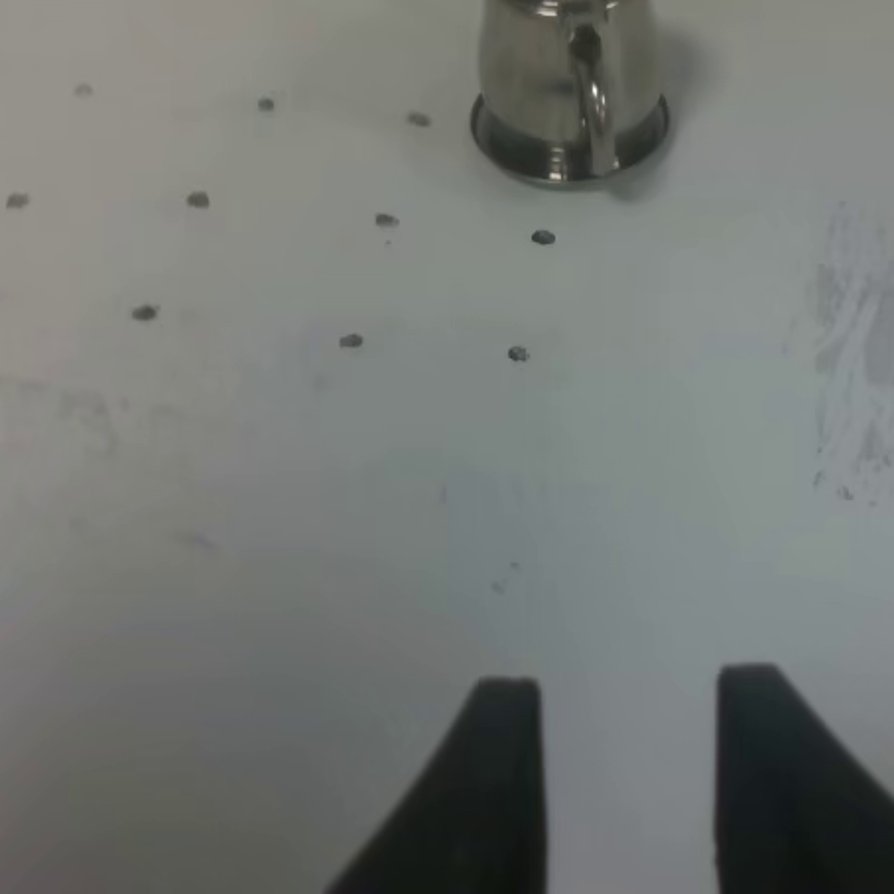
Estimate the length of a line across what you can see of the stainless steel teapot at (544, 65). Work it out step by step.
Physical size ≈ 7.9 cm
Edges: (479, 65), (660, 65)
Apparent size = 660 - 479 = 181 px
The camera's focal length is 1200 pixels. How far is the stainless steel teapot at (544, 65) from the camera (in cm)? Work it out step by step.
Distance = focal length × physical size / apparent size = 1200 × 7.9 / 181 = 52.4 cm
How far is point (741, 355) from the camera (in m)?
0.47
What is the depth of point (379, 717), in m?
0.38
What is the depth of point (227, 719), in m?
0.38
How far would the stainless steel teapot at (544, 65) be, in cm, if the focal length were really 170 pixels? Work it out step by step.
Distance = focal length × physical size / apparent size = 170 × 7.9 / 181 = 7.4 cm
